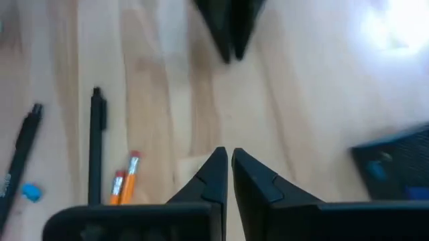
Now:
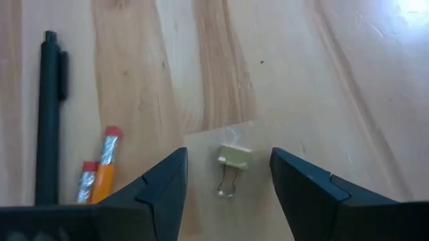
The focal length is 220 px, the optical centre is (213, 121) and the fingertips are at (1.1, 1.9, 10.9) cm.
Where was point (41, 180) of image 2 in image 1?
[91, 181]
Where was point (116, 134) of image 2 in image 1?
[137, 156]
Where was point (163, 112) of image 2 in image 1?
[166, 144]
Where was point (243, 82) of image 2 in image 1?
[217, 128]
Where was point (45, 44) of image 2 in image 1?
[94, 97]
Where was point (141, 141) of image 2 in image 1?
[151, 161]
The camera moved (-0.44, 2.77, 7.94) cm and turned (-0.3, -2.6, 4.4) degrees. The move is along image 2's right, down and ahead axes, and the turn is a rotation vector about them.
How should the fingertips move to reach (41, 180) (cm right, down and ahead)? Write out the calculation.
Same point in image 1: (91, 181)
Lens distortion: small
Corrected for the turn = (91, 181) rotated by (0.3, 2.6, -4.4) degrees = (109, 187)
Disparity in x = 109 - 41 = 68 px
Pixels from centre = 109 - 213 = -104 px
Depth = (focal length * move right - pixels from centre * move ahead) / disparity = (220 * (-0.44) - (-104) * 7.94) / 68 = (-96.8 - (-825.76)) / 68 = 728.96 / 68 = 10.7 cm
Right of the camera = (x - centre x) * depth / focal length = (41 - 213) * 10.7 / 220 = -8.4 cm
Down from the camera = (y - centre y) * depth / focal length = (180 - 121) * 10.7 / 220 = 2.9 cm
From the fingertips = (right, down, depth) - fingertips = (-8.4, 2.9, 10.7) - (1.1, 1.9, 10.9) = (-9.5, 1.0, -0.2) cm
Between the fingers? no
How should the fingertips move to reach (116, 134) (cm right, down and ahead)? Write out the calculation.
Same point in image 1: (137, 156)
Lens distortion: small
Corrected for the turn = (137, 156) rotated by (0.3, 2.6, -4.4) degrees = (151, 160)
Disparity in x = 151 - 116 = 35 px
Pixels from centre = 151 - 213 = -62 px
Depth = (focal length * move right - pixels from centre * move ahead) / disparity = (220 * (-0.44) - (-62) * 7.94) / 35 = (-96.8 - (-492.28)) / 35 = 395.48 / 35 = 11.3 cm
Right of the camera = (x - centre x) * depth / focal length = (116 - 213) * 11.3 / 220 = -5.0 cm
Down from the camera = (y - centre y) * depth / focal length = (134 - 121) * 11.3 / 220 = 0.7 cm
From the fingertips = (right, down, depth) - fingertips = (-5.0, 0.7, 11.3) - (1.1, 1.9, 10.9) = (-6.1, -1.2, 0.4) cm
Between the fingers? no
